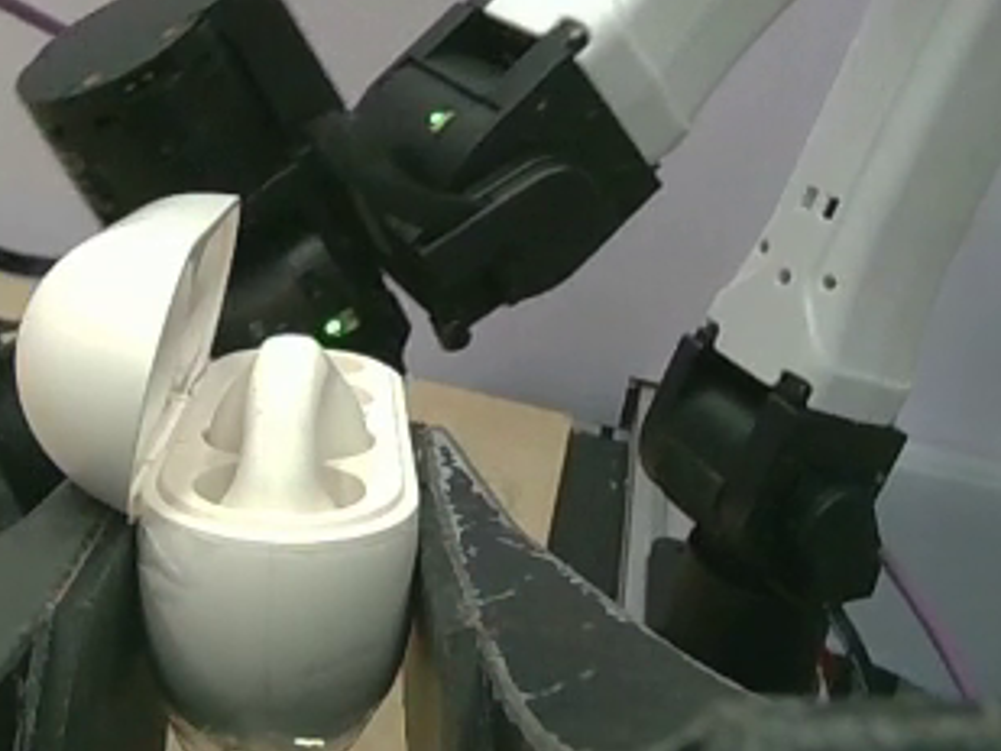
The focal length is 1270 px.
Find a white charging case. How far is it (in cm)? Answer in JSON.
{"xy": [276, 538], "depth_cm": 9.7}
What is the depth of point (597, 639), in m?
0.09
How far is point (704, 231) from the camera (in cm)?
76.1
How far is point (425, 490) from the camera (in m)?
0.12
